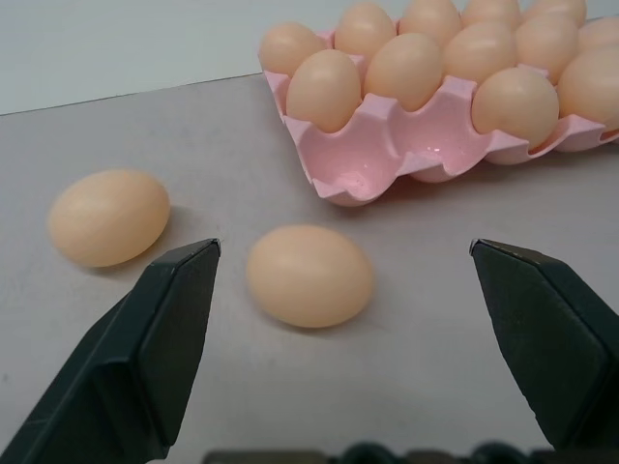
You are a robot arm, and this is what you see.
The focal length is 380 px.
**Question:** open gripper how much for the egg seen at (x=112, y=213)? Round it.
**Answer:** 5 cm

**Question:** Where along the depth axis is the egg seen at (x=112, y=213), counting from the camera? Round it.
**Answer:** 15 cm

